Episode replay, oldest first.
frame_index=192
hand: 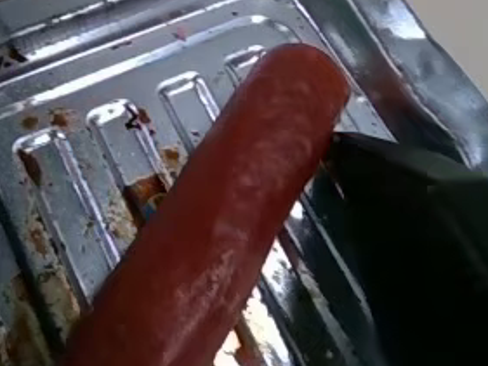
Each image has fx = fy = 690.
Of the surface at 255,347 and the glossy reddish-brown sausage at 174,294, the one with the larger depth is the surface at 255,347.
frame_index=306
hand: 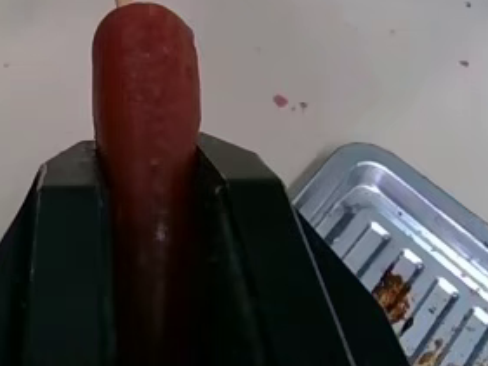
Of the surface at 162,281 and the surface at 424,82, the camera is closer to the surface at 162,281.
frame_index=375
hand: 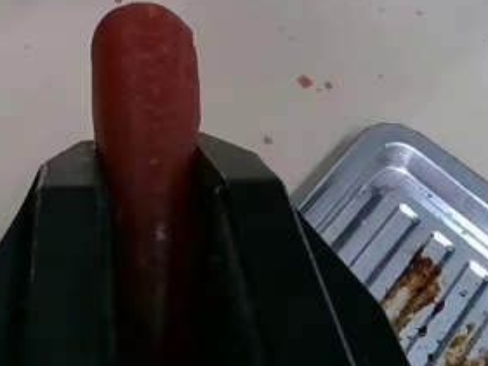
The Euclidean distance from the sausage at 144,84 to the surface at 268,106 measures 134mm.
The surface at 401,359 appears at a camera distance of 69mm.
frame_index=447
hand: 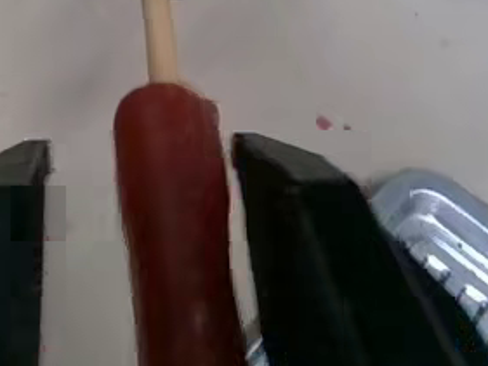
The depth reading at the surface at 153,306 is 91mm.
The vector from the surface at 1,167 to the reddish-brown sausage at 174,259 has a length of 26mm.
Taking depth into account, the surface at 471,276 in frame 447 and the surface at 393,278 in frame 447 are 142mm apart.
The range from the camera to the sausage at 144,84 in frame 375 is 88mm.
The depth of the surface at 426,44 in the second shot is 264mm.
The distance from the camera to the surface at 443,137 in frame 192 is 120mm.
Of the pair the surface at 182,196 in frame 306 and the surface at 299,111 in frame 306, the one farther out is the surface at 299,111 in frame 306.
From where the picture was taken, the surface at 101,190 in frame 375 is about 74mm away.
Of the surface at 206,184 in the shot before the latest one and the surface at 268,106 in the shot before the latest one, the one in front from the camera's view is the surface at 206,184 in the shot before the latest one.
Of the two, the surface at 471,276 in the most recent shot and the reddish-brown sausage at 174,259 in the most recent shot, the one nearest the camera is the reddish-brown sausage at 174,259 in the most recent shot.
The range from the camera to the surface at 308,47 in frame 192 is 105mm.
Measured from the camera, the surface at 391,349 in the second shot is 69mm away.
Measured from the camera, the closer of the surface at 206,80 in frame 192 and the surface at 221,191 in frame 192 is the surface at 221,191 in frame 192.
